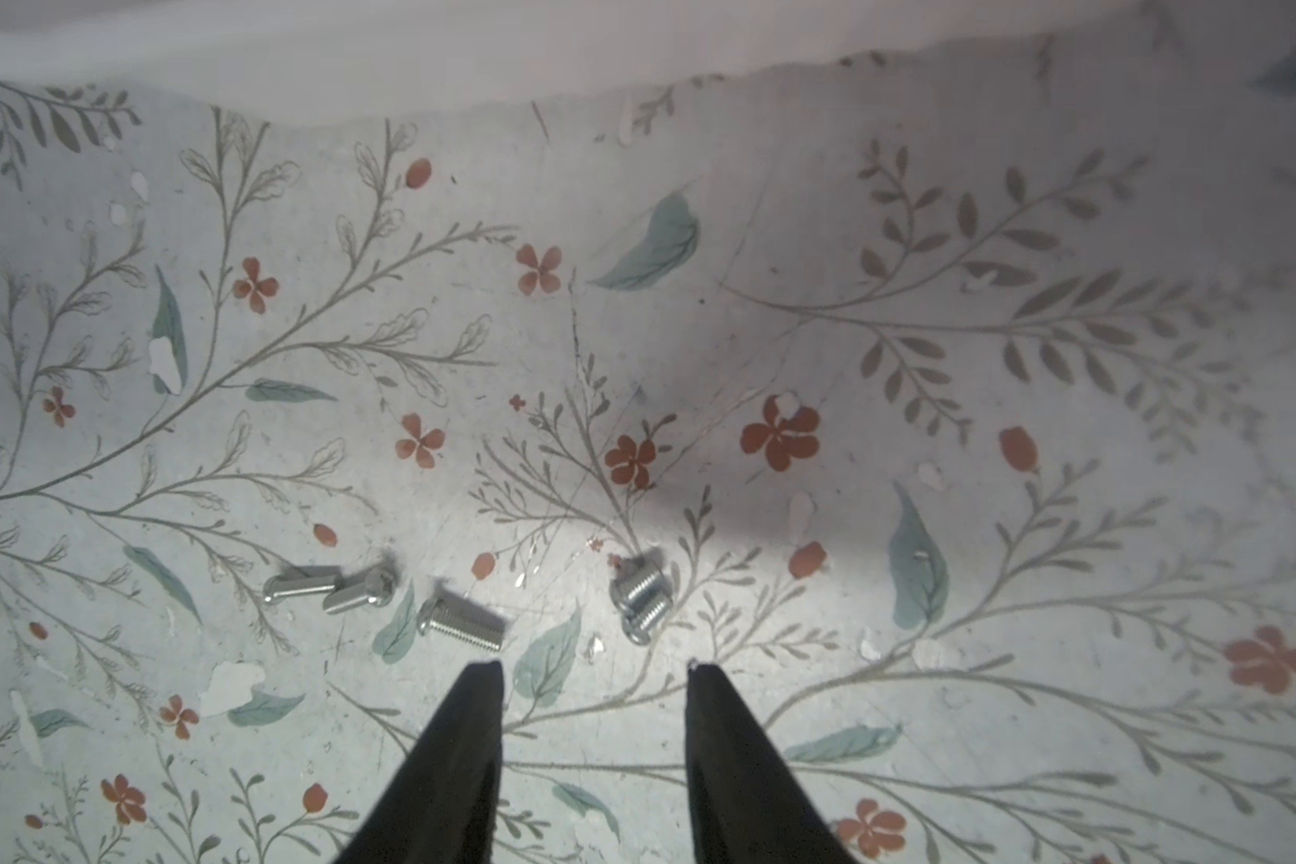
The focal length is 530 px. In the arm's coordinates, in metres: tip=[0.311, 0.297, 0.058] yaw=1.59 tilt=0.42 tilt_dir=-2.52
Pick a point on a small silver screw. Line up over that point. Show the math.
Small silver screw: at (631, 587)
Where the gripper would land: (632, 590)
Error right in the picture ≈ 0.000 m
Error up in the picture ≈ 0.001 m
Picture right, in the arm's axes = (cos(yaw), sin(yaw)) = (cos(1.59), sin(1.59)) = (-0.019, 1.000)
Picture up, in the arm's axes = (-sin(yaw), cos(yaw)) = (-1.000, -0.019)
Move = error right × picture right + error up × picture up = 0.000 × (-0.019, 1.000) + 0.001 × (-1.000, -0.019) = (-0.001, 0.000) m
New position = tip + move = (0.311, 0.297) + (-0.001, 0.000) = (0.310, 0.297) m
Distance to move = √((-0.001)² + 0.000²) = 0.001 m
Lined up already (within 0.02 m)? 0.001 < 0.02, so yes
